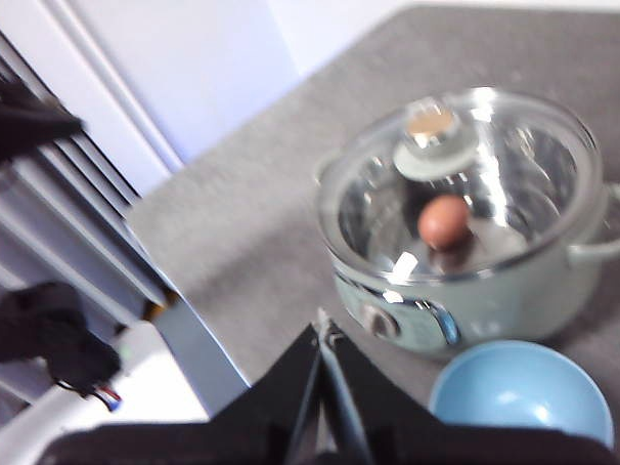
Query: sideways and vertical correction to aim the gripper at the sky-blue plate at [520, 400]? Give it in inches.
Result: 6.3 inches to the right / 7.2 inches down
Query: Please report the left/right offset of the brown egg at [444, 220] from the gripper. Give it in inches.
Result: 4.6 inches to the right
Query: how far ahead along the gripper direction is the sky-blue plate at [520, 400]
Give it in inches.
Result: roughly 7.4 inches
